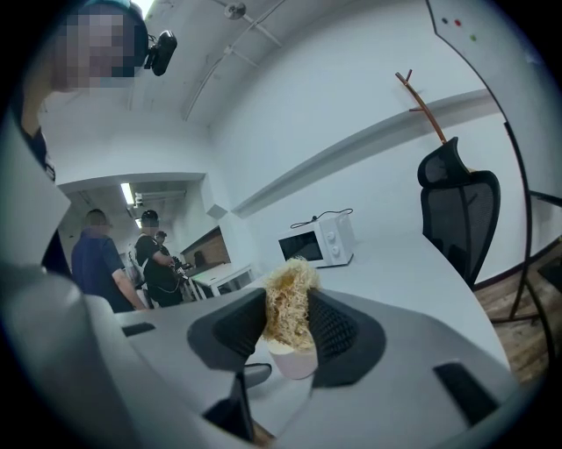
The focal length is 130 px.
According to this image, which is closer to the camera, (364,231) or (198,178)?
(364,231)

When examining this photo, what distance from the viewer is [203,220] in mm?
2522

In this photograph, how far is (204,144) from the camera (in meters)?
1.663

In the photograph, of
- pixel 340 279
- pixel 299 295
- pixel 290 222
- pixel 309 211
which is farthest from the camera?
pixel 290 222

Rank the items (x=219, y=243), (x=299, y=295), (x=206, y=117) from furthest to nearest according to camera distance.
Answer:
(x=219, y=243), (x=206, y=117), (x=299, y=295)

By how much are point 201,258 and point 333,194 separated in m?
3.512

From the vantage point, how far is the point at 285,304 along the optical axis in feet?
0.319

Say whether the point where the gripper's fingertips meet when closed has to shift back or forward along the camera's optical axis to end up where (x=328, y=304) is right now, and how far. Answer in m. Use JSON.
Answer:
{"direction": "back", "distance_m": 0.030}

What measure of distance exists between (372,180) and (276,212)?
96.1 cm

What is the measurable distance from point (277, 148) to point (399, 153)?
97.8 centimetres

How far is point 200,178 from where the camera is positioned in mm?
1699

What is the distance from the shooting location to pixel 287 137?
101.9 cm

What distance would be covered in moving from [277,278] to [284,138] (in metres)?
1.213

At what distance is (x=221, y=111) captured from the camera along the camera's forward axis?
1.526 metres

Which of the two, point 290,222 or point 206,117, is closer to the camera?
point 290,222

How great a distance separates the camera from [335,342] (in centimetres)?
6.1

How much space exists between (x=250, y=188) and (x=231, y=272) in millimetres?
937

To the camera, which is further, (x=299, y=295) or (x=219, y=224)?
(x=219, y=224)

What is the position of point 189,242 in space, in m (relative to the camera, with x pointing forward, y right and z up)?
(3.400, -2.844, -0.580)

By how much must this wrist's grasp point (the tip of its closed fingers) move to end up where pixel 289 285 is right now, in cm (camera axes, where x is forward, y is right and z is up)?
(-0.5, 1.0, 0.2)

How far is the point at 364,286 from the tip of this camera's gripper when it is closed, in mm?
431

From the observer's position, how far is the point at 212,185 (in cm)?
158.8

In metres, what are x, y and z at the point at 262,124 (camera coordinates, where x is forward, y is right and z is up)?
(1.147, -0.225, 0.990)

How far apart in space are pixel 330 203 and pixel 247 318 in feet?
3.523

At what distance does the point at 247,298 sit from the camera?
86mm

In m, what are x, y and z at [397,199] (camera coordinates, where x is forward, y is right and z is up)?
(0.743, 0.769, 0.161)

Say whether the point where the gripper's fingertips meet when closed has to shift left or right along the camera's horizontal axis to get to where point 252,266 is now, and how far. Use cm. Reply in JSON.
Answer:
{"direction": "left", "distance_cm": 38.0}
